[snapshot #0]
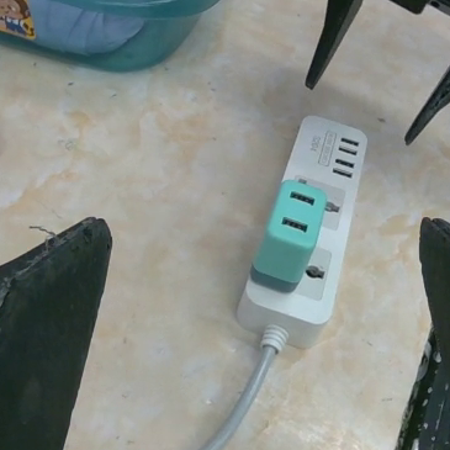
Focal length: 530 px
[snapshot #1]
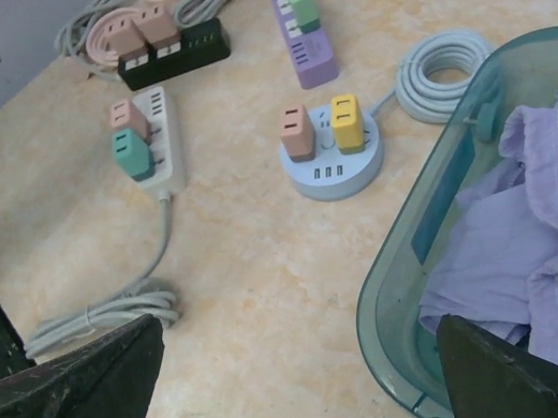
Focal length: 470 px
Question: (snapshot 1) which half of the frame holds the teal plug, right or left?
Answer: left

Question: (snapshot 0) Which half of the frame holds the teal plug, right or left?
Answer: right

